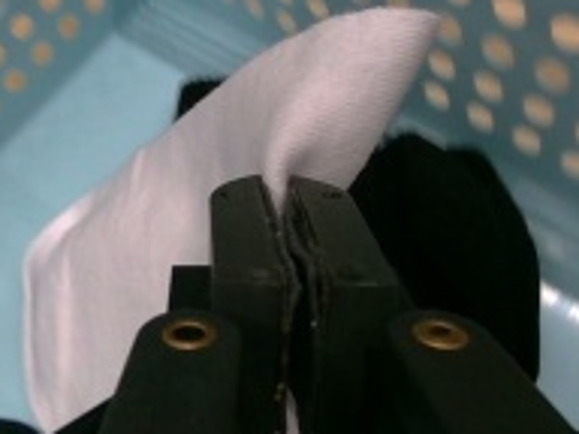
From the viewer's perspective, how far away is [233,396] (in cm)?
6.2

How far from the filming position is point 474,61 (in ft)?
0.613

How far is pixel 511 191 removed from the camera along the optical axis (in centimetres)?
21.6

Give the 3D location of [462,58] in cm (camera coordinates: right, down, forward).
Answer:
(4.8, -4.5, 19.0)

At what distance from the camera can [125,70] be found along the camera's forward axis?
0.258 meters

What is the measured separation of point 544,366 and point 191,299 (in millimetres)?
141

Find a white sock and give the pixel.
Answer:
(182, 221)

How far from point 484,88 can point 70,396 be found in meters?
0.155

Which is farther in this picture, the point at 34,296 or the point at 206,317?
the point at 34,296

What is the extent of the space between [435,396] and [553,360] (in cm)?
14.8

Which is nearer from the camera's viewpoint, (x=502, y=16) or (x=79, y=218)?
(x=502, y=16)

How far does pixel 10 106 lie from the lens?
0.241m

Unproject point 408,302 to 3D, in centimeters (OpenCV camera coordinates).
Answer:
(1.4, 1.0, 8.2)

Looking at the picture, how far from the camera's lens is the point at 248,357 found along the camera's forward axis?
3.16 inches

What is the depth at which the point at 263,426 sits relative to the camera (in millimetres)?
82

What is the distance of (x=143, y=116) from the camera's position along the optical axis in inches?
9.81

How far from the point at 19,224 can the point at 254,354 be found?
18.3 cm

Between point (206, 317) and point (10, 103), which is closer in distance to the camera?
point (206, 317)
